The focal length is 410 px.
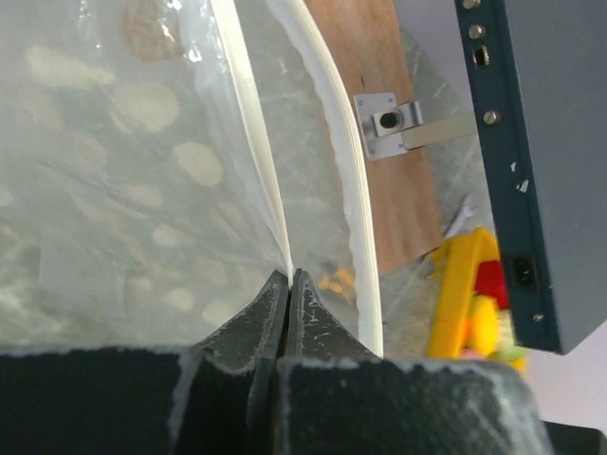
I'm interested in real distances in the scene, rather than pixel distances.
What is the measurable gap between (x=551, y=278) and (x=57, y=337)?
1.368 feet

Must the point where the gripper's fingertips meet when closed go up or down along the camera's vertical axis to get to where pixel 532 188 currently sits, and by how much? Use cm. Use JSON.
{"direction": "up", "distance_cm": 4.9}

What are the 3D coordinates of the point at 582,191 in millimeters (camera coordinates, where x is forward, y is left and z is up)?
(355, -248, 32)

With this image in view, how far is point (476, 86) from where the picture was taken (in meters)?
0.337

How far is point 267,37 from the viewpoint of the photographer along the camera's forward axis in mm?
530

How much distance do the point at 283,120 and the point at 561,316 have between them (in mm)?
385

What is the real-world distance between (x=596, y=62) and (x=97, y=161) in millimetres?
469

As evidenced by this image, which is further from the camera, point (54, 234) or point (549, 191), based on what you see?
point (54, 234)

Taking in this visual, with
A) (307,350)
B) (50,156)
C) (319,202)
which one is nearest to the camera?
(307,350)

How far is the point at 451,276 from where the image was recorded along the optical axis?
2.342 ft

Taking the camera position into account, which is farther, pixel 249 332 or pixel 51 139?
pixel 51 139

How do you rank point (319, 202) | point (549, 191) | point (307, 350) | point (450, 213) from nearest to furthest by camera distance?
point (307, 350), point (549, 191), point (319, 202), point (450, 213)

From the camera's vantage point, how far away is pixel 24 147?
34.6 centimetres

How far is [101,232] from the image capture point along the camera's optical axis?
353 mm

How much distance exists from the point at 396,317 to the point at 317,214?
221mm

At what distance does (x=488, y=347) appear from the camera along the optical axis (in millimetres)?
717

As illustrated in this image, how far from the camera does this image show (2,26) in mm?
336

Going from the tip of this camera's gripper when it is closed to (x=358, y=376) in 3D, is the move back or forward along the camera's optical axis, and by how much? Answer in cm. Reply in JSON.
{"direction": "back", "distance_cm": 11.7}

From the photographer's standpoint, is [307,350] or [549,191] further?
[549,191]

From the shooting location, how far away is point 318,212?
56.8 cm

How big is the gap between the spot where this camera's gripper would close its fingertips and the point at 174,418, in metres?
0.117

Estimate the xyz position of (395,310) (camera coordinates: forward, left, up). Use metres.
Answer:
(0.645, -0.145, -0.132)

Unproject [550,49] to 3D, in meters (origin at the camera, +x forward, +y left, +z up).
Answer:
(0.334, -0.206, 0.148)

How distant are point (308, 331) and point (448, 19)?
75.0 cm

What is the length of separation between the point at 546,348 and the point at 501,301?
0.454m

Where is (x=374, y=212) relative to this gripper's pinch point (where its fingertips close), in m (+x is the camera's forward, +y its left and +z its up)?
(0.461, -0.109, 0.040)

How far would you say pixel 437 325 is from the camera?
27.19 inches
